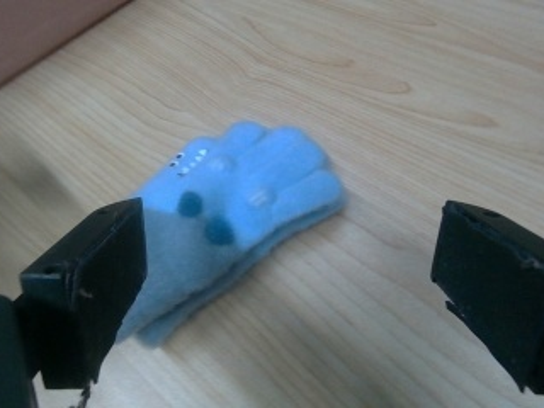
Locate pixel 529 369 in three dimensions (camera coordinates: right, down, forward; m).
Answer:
(0.046, 0.030, 0.069)

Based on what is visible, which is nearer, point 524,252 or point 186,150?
point 524,252

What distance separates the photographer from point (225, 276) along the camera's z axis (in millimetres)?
167

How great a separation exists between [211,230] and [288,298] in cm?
4.7

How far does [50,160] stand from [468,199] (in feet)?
0.796

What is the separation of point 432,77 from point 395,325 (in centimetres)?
15.4

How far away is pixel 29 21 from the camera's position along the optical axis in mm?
259

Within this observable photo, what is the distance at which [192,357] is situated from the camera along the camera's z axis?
160mm

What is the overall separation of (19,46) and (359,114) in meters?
0.252

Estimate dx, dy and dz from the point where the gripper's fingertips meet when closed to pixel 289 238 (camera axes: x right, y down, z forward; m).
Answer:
(0.006, 0.011, 0.072)

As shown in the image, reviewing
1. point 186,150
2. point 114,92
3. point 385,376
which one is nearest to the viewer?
point 385,376

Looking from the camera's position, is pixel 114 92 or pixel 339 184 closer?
pixel 339 184

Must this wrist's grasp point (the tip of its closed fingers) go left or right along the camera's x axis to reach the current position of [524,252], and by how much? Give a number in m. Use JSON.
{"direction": "right", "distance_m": 0.043}

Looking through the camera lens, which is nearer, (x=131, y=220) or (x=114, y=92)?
(x=131, y=220)

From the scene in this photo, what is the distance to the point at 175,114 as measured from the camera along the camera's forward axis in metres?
0.236

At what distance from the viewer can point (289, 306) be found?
6.60 inches

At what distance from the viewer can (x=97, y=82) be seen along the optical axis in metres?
0.262

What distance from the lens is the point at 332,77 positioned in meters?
0.239

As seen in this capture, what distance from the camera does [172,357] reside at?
161mm

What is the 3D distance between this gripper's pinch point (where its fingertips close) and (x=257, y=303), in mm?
70

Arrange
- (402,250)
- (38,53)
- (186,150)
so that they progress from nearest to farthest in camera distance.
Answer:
(402,250) < (186,150) < (38,53)

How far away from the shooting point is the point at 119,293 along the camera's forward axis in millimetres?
80

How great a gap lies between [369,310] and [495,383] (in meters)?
0.052

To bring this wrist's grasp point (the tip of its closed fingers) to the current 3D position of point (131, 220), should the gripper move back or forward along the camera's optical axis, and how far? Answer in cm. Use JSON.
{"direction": "back", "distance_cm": 2.8}

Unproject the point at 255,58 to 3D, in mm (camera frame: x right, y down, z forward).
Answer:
(-11, -101, 256)

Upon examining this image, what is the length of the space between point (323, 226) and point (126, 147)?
0.132 metres

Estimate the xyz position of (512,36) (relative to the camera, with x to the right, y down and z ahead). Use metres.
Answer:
(0.152, -0.107, 0.241)
